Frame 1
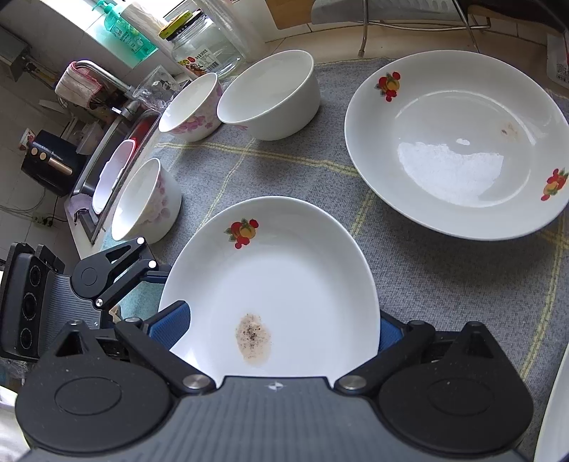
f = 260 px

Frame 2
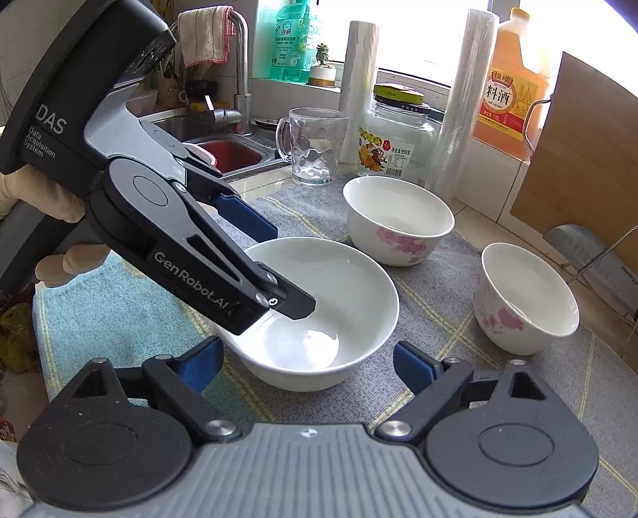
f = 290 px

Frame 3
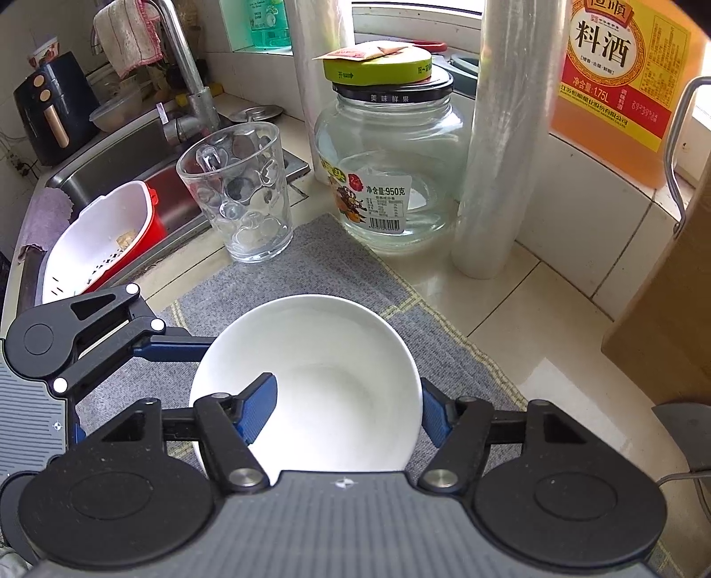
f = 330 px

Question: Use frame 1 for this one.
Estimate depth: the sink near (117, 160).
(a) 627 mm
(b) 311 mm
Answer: (a)

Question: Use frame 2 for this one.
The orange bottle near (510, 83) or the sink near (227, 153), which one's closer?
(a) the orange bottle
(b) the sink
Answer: (a)

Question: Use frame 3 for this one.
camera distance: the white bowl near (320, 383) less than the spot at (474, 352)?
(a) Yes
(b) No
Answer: (a)

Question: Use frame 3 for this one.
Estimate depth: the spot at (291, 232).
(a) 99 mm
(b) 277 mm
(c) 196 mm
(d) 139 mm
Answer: (b)

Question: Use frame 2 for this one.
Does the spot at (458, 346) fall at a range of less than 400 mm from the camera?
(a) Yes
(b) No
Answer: (a)

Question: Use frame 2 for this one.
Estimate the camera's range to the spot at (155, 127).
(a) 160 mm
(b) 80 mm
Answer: (a)

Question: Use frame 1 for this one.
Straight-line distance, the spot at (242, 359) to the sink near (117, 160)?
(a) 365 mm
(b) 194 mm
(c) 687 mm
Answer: (c)

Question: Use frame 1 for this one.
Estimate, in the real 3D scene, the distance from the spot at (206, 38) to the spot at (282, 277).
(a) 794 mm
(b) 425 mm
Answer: (b)

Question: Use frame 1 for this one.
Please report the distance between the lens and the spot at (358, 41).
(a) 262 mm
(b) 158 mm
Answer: (a)

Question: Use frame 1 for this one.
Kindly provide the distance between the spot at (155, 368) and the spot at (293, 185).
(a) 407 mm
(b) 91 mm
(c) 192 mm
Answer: (c)

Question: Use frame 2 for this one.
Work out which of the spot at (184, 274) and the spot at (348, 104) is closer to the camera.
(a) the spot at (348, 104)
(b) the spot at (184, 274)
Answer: (b)

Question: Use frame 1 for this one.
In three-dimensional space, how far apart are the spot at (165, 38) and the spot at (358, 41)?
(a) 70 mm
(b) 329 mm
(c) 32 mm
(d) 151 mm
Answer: (b)

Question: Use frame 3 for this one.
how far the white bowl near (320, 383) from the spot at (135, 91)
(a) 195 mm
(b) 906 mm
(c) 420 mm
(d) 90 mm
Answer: (b)

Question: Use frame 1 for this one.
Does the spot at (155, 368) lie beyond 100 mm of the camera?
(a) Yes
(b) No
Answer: (b)

